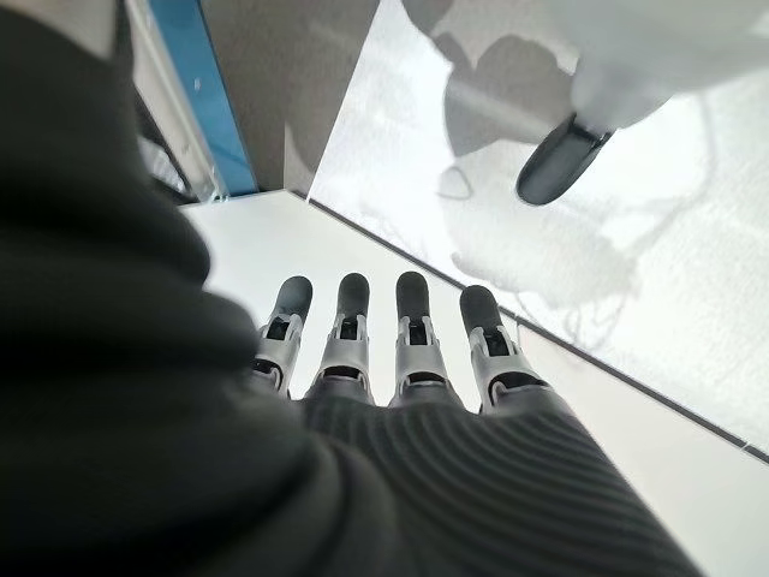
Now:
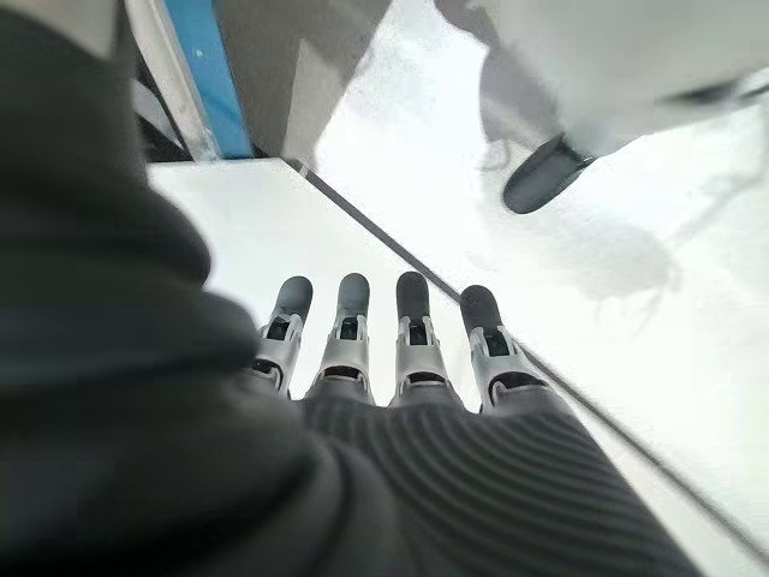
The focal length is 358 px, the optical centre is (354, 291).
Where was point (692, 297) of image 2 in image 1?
[730, 264]
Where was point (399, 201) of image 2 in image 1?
[408, 213]
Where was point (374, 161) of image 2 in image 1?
[376, 178]
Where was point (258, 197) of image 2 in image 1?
[270, 228]
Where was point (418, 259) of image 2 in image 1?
[436, 268]
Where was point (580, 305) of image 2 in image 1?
[615, 290]
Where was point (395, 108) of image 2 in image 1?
[391, 122]
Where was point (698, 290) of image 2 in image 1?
[734, 255]
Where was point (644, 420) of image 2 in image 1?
[703, 400]
